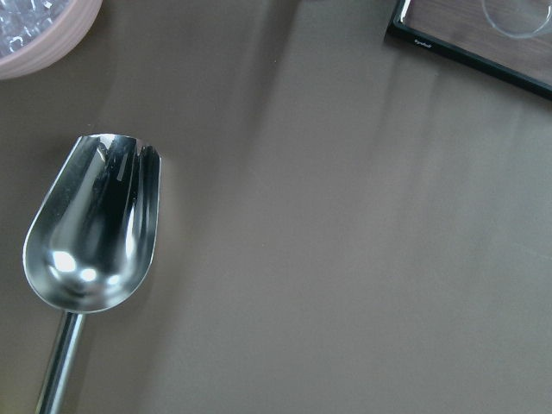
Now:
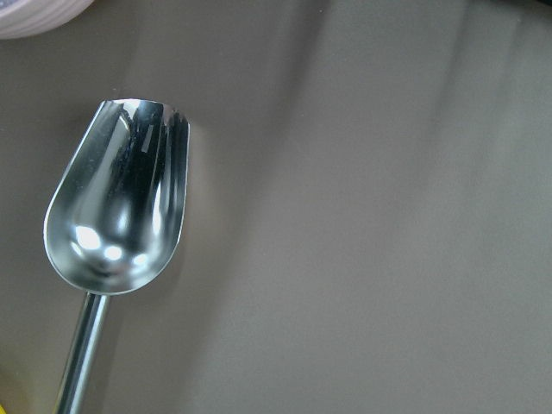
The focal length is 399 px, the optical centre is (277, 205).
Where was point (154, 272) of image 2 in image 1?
[127, 292]
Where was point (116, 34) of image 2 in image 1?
[92, 75]
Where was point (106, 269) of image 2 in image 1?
[81, 290]
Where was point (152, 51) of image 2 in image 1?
[125, 91]
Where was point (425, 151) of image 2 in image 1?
[365, 181]
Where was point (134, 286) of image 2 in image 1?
[107, 305]
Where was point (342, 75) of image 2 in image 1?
[294, 116]
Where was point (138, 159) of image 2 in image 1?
[112, 188]
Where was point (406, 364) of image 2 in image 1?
[353, 366]
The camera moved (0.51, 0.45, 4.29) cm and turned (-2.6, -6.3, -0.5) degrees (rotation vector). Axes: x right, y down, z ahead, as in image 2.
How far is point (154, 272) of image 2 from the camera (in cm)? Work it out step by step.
In image 1: (127, 292)
Lens distortion: small
Without the rotation = (127, 292) rotated by (2.6, 6.3, 0.5) degrees = (176, 270)
Parallax in x = 176 − 154 = 22 px
Pixels from centre = 176 − 277 = -101 px
Depth = (focal length × move right − pixels from centre × move ahead) ÷ parallax = (399 × 0.51 − (-101) × 4.29) ÷ 22 = (203.49 − (-433.29)) ÷ 22 = 636.78 ÷ 22 = 28.9 cm
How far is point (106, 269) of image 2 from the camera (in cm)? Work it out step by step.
In image 1: (81, 290)
Lens distortion: small
Without the rotation = (81, 290) rotated by (2.6, 6.3, 0.5) degrees = (134, 266)
Parallax in x = 134 − 106 = 28 px
Pixels from centre = 134 − 277 = -143 px
Depth = (focal length × move right − pixels from centre × move ahead) ÷ parallax = (399 × 0.51 − (-143) × 4.29) ÷ 28 = (203.49 − (-613.47)) ÷ 28 = 816.96 ÷ 28 = 29.2 cm
